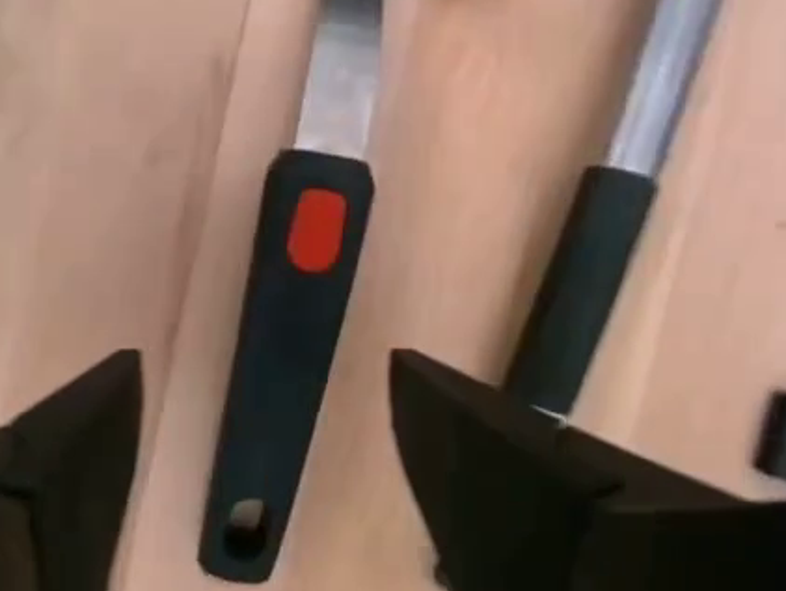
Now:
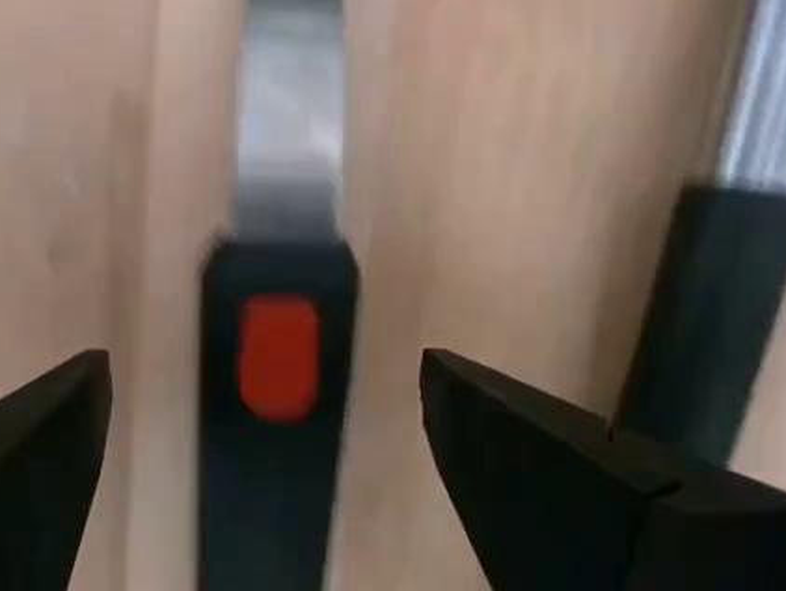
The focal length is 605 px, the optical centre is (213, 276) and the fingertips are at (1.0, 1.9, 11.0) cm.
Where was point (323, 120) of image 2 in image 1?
[359, 93]
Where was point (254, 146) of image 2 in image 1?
[310, 104]
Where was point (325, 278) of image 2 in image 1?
[350, 191]
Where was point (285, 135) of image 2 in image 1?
[333, 99]
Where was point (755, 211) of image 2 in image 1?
[626, 185]
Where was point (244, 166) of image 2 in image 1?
[307, 111]
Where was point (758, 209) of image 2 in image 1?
[628, 184]
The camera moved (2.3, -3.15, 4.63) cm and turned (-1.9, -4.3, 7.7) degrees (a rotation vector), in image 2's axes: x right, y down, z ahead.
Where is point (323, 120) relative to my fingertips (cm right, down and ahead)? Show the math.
Match in image 1: (359, 93)
Lens distortion: small
Corrected for the turn = (359, 93) rotated by (1.9, 4.3, -7.7) degrees = (382, 45)
Disparity in y = 45 − 120 = -75 px
Pixels from centre = 45 − 276 = -231 px
Depth = (focal length × move down − pixels from centre × move ahead) ÷ disparity = (605 × (-3.15) − (-231) × 4.63) ÷ (-75) = (-1905.75 − (-1069.53)) ÷ (-75) = -836.22 ÷ (-75) = 11.1 cm
Right of the camera = (x − centre x) × depth ÷ focal length = (323 − 213) × 11.1 ÷ 605 = 2.0 cm
Down from the camera = (y − centre y) × depth ÷ focal length = (120 − 276) × 11.1 ÷ 605 = -2.9 cm
Offset = (right, down, depth) − fingertips = (2.0, -2.9, 11.1) − (1.0, 1.9, 11.0) = (1.0, -4.8, 0.1) cm
Between the fingers? no
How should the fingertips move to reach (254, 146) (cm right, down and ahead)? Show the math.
Match in image 1: (310, 104)
Lens distortion: small
Corrected for the turn = (310, 104) rotated by (1.9, 4.3, -7.7) degrees = (332, 65)
Disparity in y = 65 − 146 = -81 px
Pixels from centre = 65 − 276 = -211 px
Depth = (focal length × move down − pixels from centre × move ahead) ÷ disparity = (605 × (-3.15) − (-211) × 4.63) ÷ (-81) = (-1905.75 − (-976.93)) ÷ (-81) = -928.82 ÷ (-81) = 11.5 cm
Right of the camera = (x − centre x) × depth ÷ focal length = (254 − 213) × 11.5 ÷ 605 = 0.8 cm
Down from the camera = (y − centre y) × depth ÷ focal length = (146 − 276) × 11.5 ÷ 605 = -2.5 cm
Offset = (right, down, depth) − fingertips = (0.8, -2.5, 11.5) − (1.0, 1.9, 11.0) = (-0.2, -4.4, 0.5) cm
Between the fingers? no
